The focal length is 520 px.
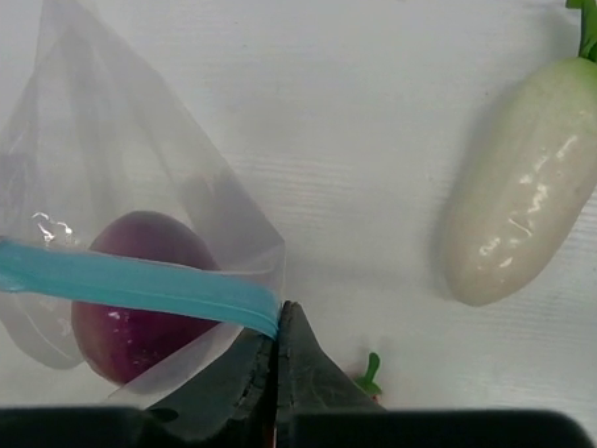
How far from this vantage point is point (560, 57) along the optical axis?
29.3 centimetres

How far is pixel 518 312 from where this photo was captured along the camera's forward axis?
0.294 meters

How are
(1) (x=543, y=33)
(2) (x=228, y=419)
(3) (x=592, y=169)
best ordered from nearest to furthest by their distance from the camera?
(2) (x=228, y=419) < (3) (x=592, y=169) < (1) (x=543, y=33)

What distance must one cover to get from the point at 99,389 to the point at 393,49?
0.280m

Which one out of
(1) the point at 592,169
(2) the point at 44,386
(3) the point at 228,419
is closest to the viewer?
(3) the point at 228,419

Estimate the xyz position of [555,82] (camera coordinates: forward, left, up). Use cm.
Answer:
(24.7, -12.1, 6.7)

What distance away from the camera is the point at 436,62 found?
30.3 centimetres

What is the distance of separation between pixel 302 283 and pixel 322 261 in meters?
0.018

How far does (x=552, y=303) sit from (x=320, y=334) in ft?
0.439

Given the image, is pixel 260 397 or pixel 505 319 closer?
pixel 260 397

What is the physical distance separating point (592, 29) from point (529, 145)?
7.0cm

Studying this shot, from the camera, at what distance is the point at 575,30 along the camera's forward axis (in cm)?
29.1

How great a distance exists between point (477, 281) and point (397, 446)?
0.239 meters

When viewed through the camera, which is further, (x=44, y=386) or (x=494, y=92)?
(x=44, y=386)

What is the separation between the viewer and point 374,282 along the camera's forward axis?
0.307 metres

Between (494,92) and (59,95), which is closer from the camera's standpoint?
(494,92)

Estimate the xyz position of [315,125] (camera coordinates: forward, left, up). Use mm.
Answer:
(314, -10, 58)

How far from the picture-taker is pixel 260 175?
0.319 metres

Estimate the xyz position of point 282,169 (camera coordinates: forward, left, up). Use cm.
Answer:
(31.7, 1.0, 3.3)

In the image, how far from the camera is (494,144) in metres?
0.261

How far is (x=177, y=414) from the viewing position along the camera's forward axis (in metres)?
0.073

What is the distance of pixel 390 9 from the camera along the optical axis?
0.308m

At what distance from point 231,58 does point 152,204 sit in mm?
103
